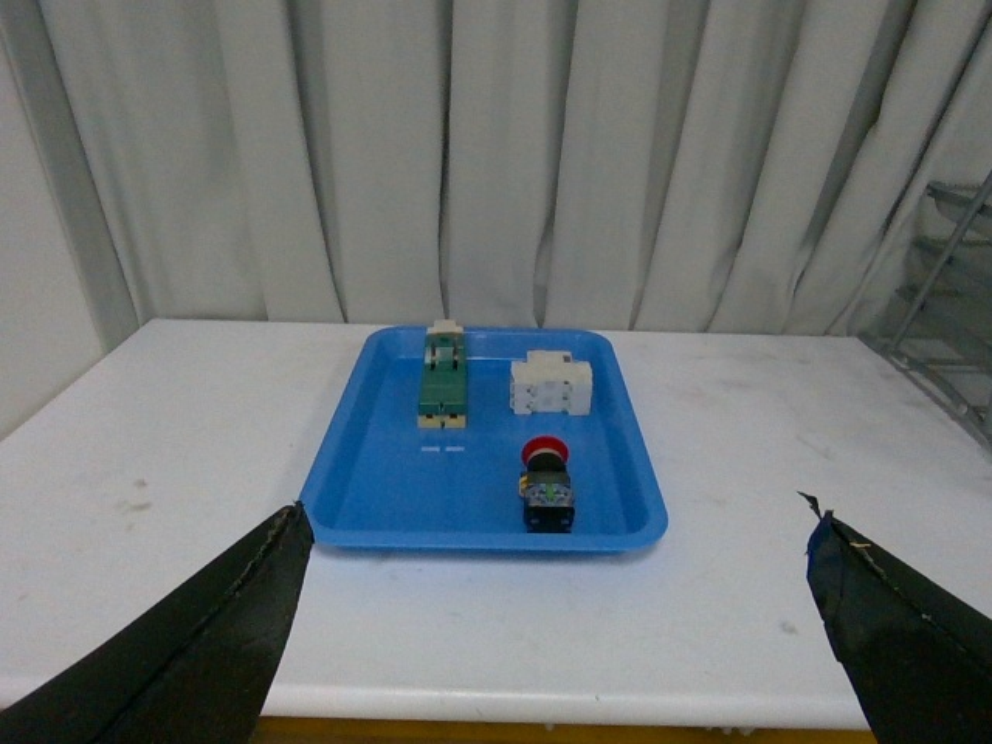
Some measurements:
how far sideways is the blue tray at (388, 496) from the tool tip
A: left: 94 mm B: right: 94 mm
A
What is the depth gap between the gripper fingertips and the blue tray at (388, 496), along the approach direction only?
A: 307 mm B: 636 mm C: 148 mm
A
